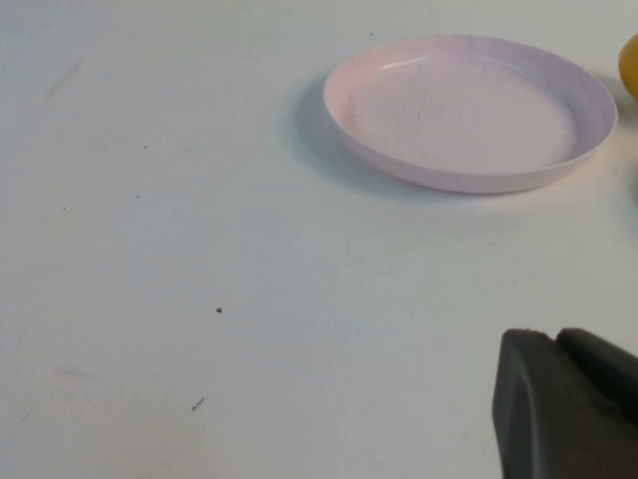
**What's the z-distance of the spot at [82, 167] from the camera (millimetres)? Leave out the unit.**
373

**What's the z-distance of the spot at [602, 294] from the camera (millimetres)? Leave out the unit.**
293

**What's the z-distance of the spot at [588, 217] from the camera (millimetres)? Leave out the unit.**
337

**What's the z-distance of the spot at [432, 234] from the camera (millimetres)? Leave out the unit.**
326

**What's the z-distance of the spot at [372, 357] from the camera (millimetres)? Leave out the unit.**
264

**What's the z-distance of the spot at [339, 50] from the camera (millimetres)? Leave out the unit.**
499

